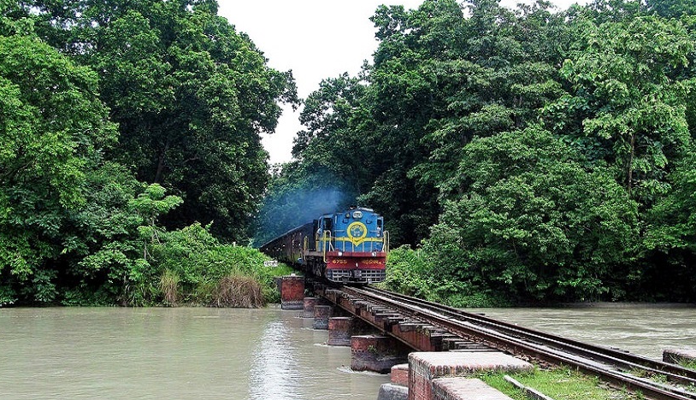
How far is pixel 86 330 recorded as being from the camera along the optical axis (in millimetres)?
19322

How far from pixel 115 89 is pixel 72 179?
344 inches

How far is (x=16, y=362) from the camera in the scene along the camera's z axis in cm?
1373

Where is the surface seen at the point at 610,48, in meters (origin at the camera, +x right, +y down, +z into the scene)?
(10.37, -5.98, 29.09)

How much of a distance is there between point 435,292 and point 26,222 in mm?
14356

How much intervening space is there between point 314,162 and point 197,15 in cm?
1219

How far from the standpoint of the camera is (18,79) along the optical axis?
25.5 meters

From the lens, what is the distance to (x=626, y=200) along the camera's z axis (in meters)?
26.8

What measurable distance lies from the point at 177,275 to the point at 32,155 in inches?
257

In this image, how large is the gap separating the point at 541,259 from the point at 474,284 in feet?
8.97

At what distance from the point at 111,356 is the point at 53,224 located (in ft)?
40.7

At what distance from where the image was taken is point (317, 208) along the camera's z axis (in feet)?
148

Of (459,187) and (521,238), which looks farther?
(459,187)

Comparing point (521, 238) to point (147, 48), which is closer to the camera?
point (521, 238)

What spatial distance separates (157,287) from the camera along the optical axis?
89.3 ft

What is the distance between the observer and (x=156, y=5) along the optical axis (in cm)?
3432

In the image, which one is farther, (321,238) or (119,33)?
(119,33)

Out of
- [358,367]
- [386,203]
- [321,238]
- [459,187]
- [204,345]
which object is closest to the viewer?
[358,367]

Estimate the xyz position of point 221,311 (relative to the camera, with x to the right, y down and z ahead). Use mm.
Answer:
(-4461, 3928, 26067)

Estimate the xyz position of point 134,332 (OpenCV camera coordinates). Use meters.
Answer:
(-5.44, 3.40, 18.97)

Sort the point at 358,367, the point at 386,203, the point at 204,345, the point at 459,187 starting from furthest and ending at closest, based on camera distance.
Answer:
the point at 386,203 → the point at 459,187 → the point at 204,345 → the point at 358,367

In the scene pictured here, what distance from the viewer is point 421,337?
36.1ft

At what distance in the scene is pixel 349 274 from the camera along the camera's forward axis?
23.3m
